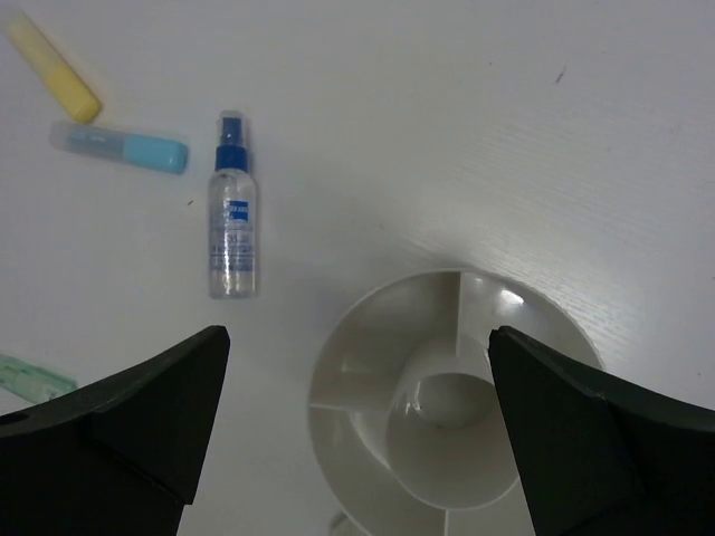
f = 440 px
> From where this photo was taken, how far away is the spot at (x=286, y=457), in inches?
12.8 inches
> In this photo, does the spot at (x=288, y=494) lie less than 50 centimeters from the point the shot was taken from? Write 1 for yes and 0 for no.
1
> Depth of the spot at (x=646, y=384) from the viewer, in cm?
28.3 centimeters
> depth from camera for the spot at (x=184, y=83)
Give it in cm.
33.3 centimeters
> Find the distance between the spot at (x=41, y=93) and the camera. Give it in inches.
14.0 inches
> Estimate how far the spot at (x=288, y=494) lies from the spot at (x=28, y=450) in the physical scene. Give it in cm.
30.0 centimeters
